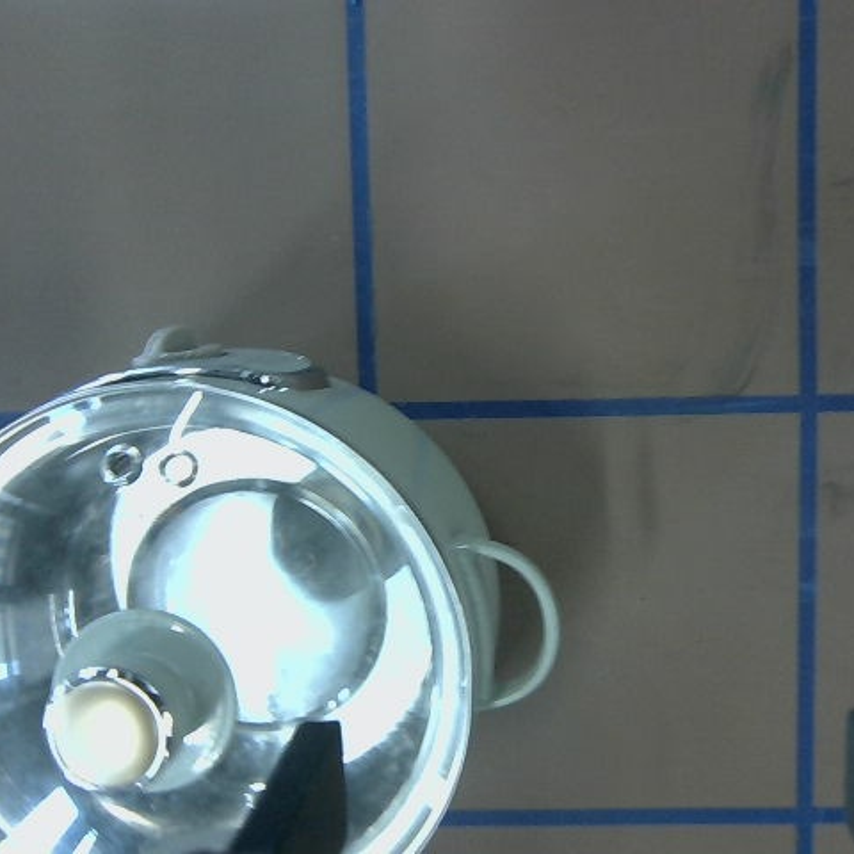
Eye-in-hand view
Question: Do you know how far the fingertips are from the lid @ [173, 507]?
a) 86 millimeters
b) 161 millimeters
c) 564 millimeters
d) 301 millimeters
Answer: d

